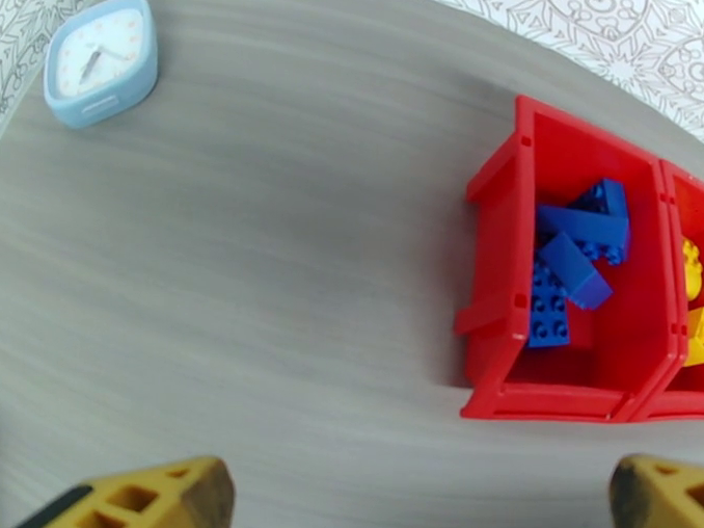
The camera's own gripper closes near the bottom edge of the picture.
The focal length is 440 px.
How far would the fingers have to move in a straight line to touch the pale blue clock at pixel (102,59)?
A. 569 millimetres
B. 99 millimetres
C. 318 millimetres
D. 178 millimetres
C.
